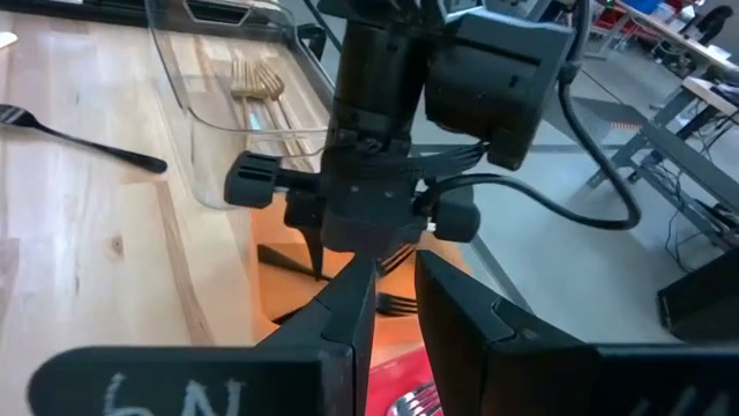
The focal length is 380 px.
Q1. I'm trying to figure out if the point at <468, 237> or the point at <575, 245> is closer to the camera. Which?
A1. The nearer to the camera, of the point at <468, 237> and the point at <575, 245>, is the point at <468, 237>.

Q2. Range to the point at <470, 71>? Report lengths in cm.
A2. The estimated depth of the point at <470, 71> from the camera is 19.6 cm.

Q3. Depth check: is the point at <371, 123> in front of the point at <543, 126> from the camera's point of view? (Y/N)
A3. Y

Q4. Depth-wise, the point at <232, 223> or the point at <610, 120>: which comes first?
A4. The point at <232, 223> and the point at <610, 120> differ in depth, and the closer of them is the point at <232, 223>.

